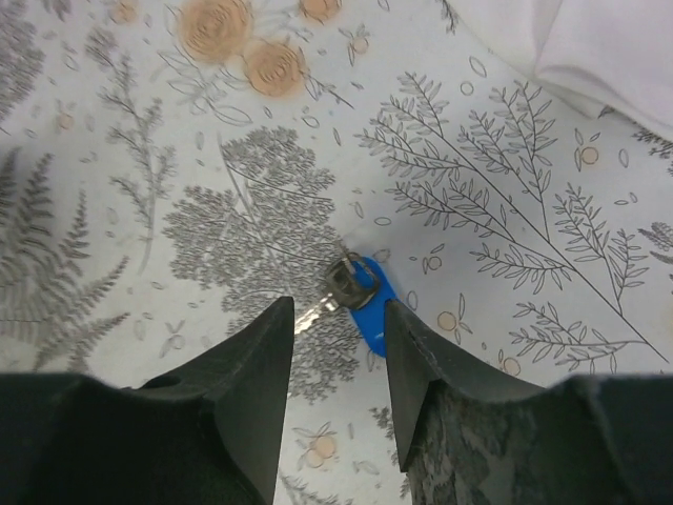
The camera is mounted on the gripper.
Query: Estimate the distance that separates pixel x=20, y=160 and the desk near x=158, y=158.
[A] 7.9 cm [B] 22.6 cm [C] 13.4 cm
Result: [A]
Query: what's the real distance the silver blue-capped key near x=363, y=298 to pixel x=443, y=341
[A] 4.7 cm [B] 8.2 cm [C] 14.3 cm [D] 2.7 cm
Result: [B]
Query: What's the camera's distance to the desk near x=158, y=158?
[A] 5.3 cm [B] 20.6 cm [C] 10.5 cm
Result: [B]
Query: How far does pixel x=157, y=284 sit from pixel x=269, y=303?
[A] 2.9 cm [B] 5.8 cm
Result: [B]
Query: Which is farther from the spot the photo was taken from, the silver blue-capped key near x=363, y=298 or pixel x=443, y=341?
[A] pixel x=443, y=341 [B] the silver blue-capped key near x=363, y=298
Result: [B]
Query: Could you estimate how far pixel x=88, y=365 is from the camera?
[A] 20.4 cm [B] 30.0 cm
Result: [A]
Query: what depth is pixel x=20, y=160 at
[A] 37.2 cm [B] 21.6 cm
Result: [B]
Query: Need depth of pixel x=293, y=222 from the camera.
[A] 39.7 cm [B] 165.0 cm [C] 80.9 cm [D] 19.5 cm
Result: [D]
